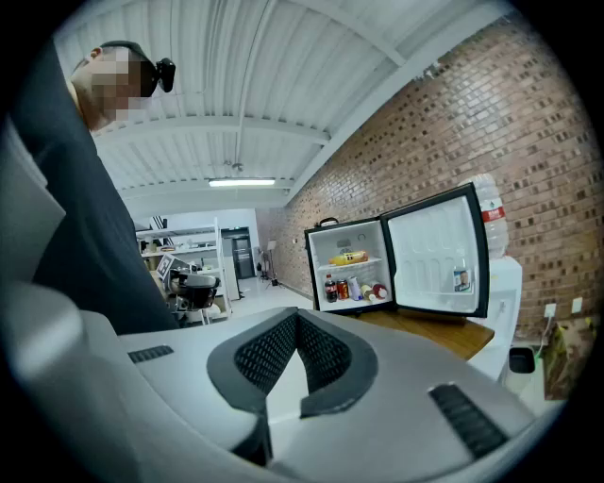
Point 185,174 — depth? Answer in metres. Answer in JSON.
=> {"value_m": 2.21}
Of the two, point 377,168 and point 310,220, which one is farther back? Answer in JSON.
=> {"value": "point 310,220"}
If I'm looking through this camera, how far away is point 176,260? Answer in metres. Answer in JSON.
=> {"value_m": 0.31}
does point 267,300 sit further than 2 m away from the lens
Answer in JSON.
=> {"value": true}
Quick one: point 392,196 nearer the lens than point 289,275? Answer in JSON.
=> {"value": true}
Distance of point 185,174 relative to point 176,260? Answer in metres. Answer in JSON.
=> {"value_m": 2.99}
